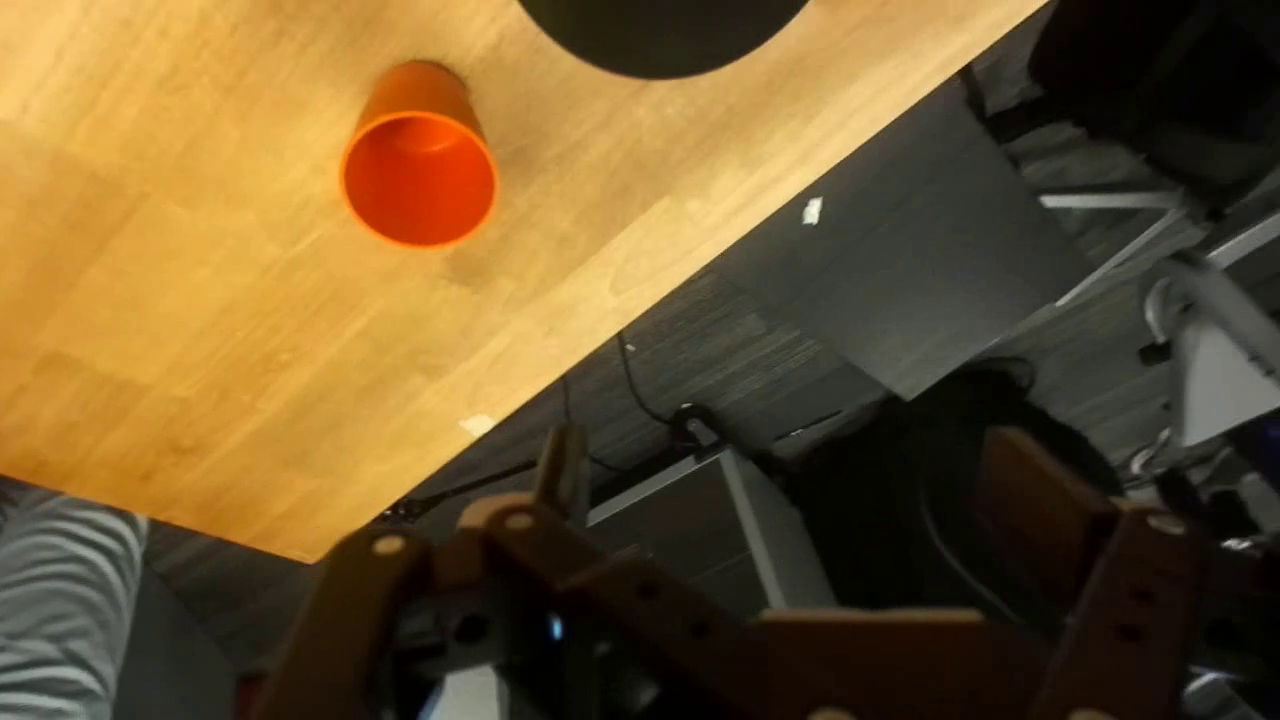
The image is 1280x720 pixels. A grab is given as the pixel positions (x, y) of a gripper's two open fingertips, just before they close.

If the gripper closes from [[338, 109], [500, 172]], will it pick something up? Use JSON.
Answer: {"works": true}

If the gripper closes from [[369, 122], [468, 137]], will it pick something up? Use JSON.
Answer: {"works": false, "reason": "too_narrow"}

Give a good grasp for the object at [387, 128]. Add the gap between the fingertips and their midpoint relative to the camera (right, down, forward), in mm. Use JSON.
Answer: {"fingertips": [[334, 122], [500, 137]], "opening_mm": 90, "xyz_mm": [-127, -133, 418]}

